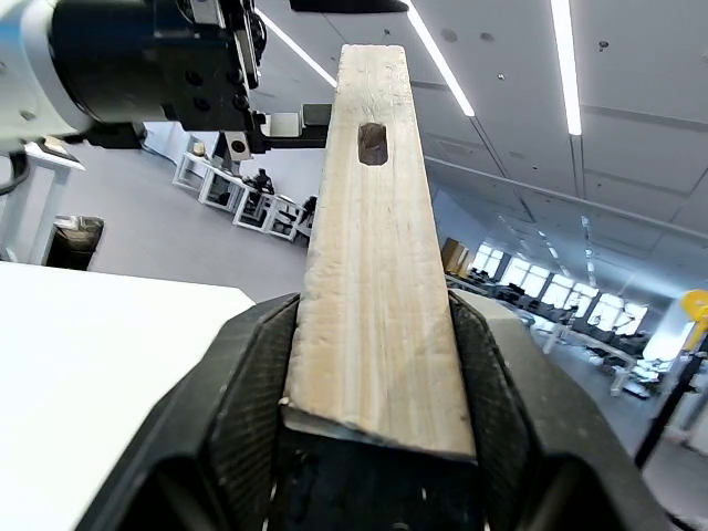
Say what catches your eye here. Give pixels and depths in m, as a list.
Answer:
- leg [374, 222]: 0.105 m

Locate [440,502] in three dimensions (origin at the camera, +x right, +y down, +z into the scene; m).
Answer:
(0.015, 0.044, 0.066)

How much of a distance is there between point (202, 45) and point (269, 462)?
0.147m

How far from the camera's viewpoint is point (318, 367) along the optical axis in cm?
7.7

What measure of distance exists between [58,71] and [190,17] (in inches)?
2.36

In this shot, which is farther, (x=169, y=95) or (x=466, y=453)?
(x=169, y=95)

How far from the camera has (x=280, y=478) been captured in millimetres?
69

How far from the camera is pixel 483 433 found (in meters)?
0.066

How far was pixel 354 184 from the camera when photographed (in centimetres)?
11.4

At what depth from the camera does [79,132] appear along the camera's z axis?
152 mm

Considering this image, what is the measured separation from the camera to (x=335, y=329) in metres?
0.083

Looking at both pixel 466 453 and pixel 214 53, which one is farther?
pixel 214 53

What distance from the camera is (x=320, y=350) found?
0.079 metres

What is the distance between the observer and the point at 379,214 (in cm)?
10.7

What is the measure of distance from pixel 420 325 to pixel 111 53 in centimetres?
16.0

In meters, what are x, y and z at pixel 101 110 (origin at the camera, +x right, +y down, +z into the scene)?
(-0.114, -0.075, 0.146)

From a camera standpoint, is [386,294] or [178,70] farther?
[178,70]

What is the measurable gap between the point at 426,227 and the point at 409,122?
2.16 inches
